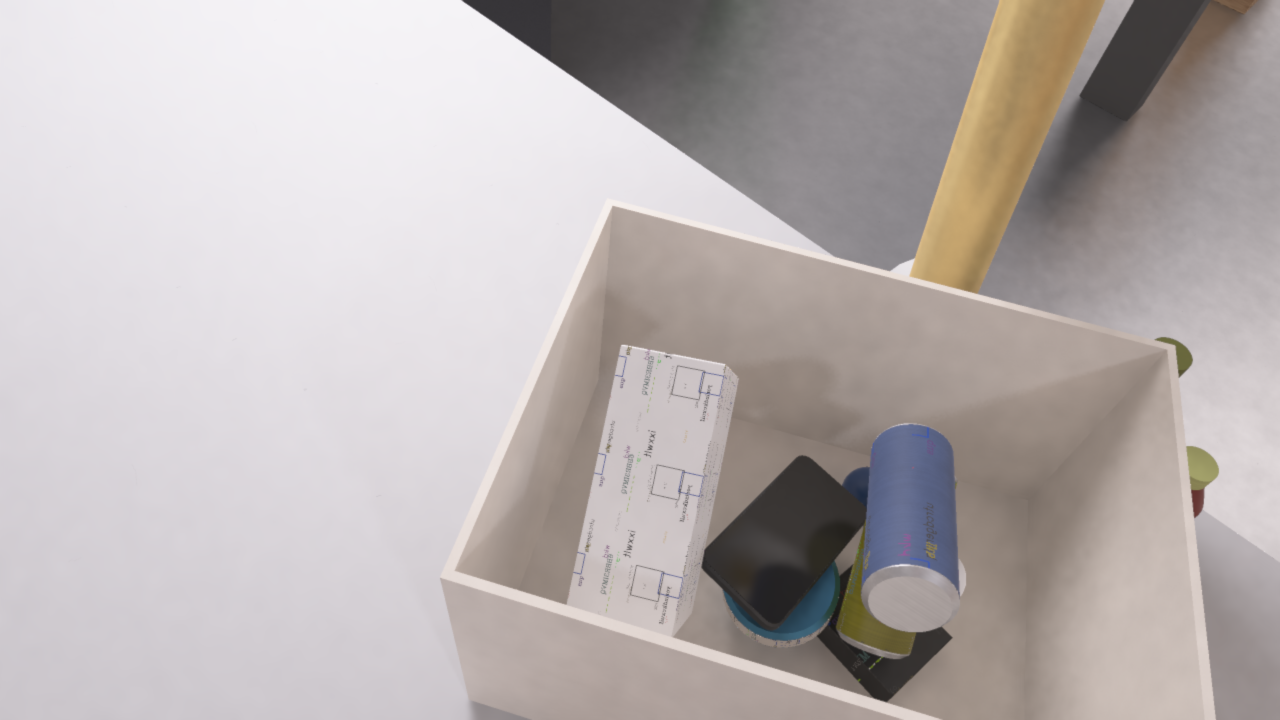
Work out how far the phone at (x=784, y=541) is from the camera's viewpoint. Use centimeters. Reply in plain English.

Estimated at 64.1 cm.

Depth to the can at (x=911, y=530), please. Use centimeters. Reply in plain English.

Approximately 51.1 cm.

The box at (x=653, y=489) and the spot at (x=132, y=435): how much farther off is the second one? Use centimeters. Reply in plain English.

Looks like 21.6 cm.

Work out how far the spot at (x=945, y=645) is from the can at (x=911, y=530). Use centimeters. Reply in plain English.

Approximately 23.6 cm.

